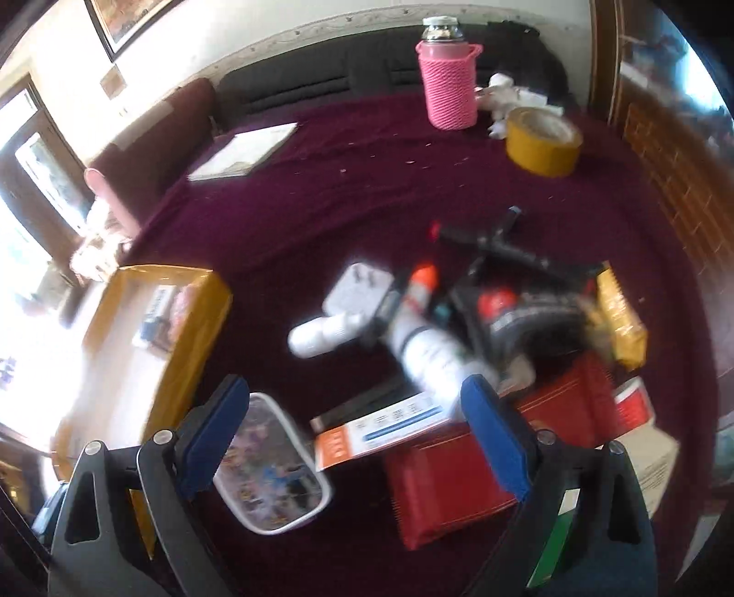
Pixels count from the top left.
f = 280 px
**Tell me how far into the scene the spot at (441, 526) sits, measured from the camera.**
Approximately 12.1cm.

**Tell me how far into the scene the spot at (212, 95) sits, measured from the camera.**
Approximately 121.8cm.

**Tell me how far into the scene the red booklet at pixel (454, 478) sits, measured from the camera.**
Approximately 13.3cm.

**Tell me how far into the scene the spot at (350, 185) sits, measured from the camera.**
Approximately 32.5cm.

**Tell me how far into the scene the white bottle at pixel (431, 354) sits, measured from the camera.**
Approximately 14.4cm.

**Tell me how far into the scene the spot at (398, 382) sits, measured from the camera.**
Approximately 17.8cm.

